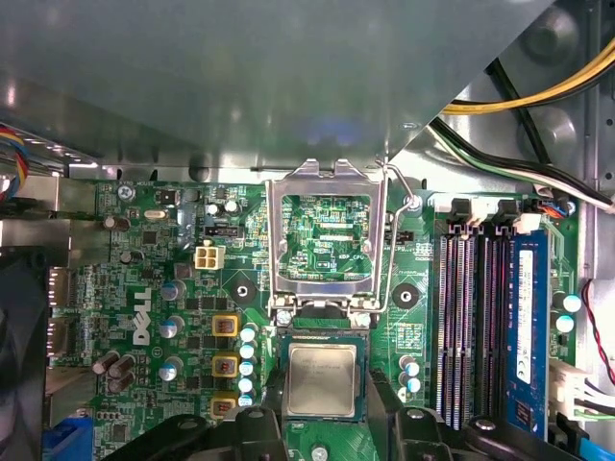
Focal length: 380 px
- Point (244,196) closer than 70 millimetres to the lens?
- No.
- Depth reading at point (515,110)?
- Estimated at 187 millimetres.
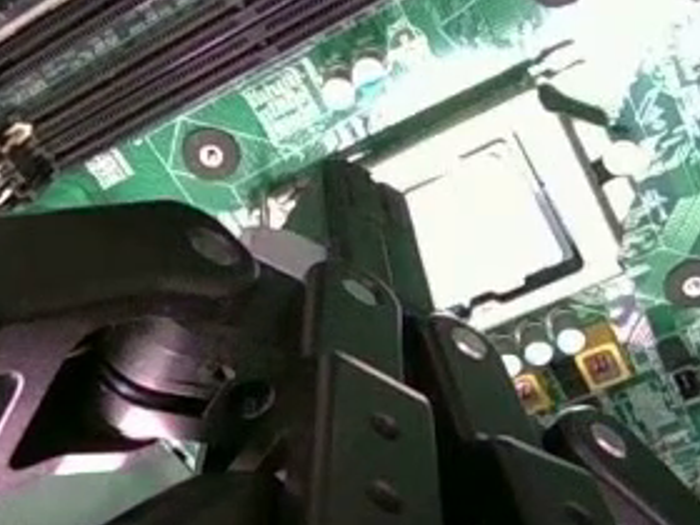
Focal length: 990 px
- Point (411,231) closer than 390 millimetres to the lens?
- Yes.
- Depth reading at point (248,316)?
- Estimated at 115 millimetres.
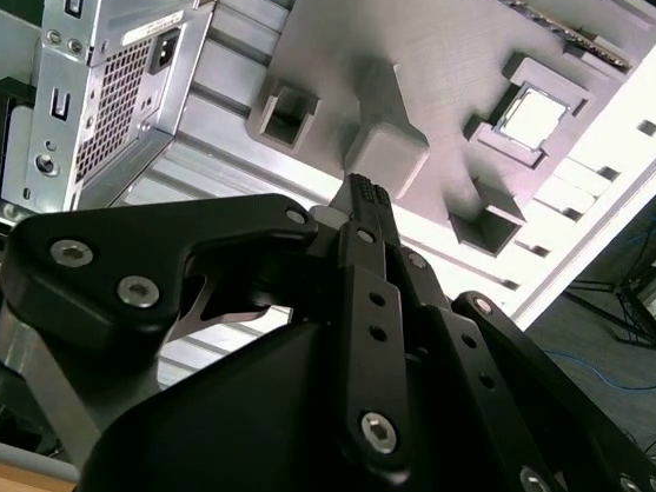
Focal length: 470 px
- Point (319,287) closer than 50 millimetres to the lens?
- No.
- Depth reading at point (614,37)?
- Estimated at 291 millimetres.
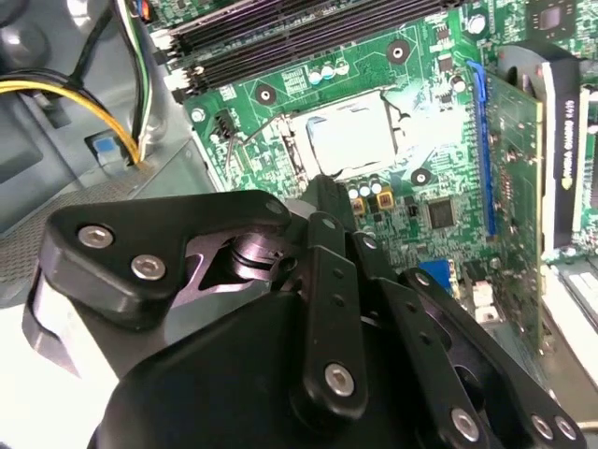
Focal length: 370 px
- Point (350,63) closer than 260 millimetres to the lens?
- Yes.
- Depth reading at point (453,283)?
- Estimated at 263 millimetres.
